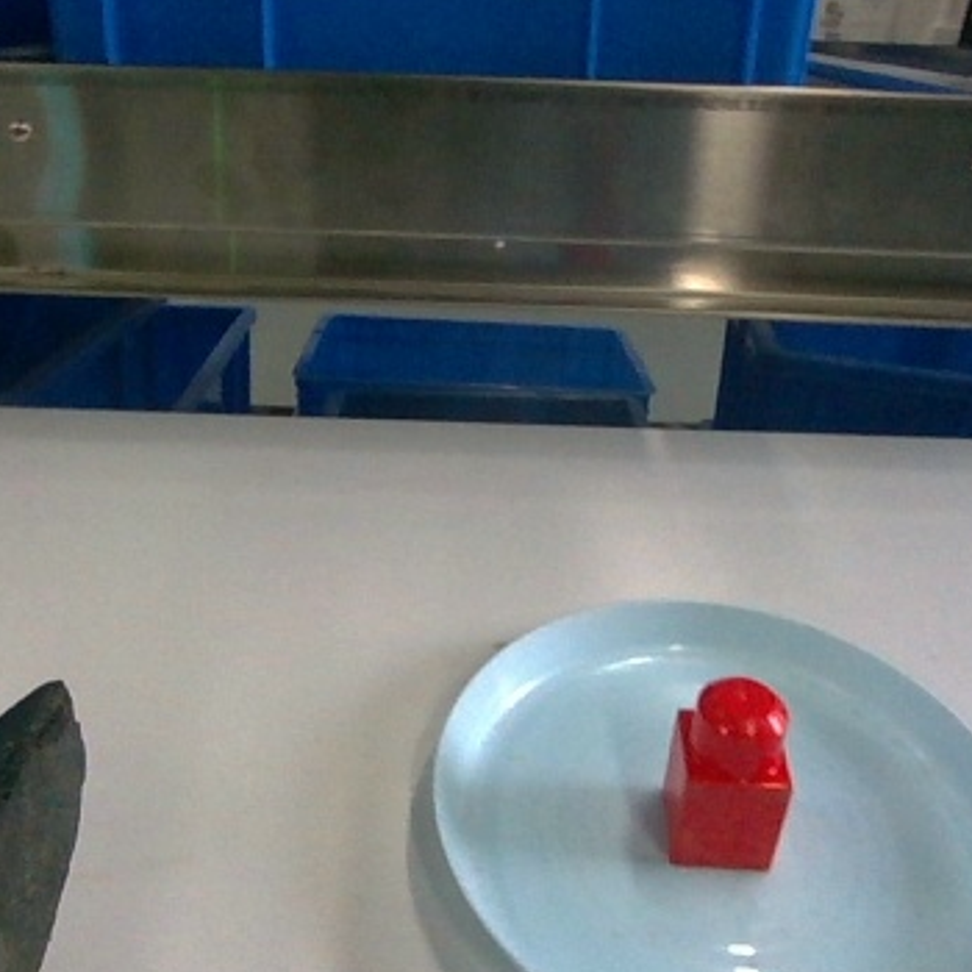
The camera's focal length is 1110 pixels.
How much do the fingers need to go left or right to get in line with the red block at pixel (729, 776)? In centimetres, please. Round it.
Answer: 7 centimeters to the right
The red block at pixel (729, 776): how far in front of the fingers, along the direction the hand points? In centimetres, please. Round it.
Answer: 16 centimeters
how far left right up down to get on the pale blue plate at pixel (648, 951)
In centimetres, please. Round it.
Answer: 5 centimeters to the right and 20 centimeters down
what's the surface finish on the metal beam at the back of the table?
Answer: It's shiny bare metal with blurry streaky reflections.
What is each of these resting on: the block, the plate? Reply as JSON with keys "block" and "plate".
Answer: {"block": "plate", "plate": "table"}
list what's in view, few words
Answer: red block, pale blue plate, white table, blue bins, metal beam, dark gripper tip
